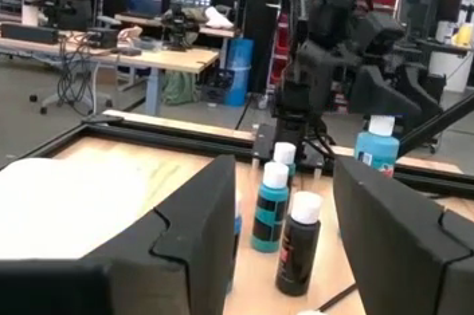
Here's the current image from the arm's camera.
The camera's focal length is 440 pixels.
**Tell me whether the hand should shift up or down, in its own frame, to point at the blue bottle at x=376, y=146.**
down

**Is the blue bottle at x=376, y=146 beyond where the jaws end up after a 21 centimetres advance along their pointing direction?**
yes

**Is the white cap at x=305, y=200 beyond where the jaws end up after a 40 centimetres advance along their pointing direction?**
no

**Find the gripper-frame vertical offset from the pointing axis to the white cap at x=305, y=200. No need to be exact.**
17 centimetres down

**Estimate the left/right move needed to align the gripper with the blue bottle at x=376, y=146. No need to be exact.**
14 centimetres to the right

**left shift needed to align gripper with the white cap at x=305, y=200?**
no

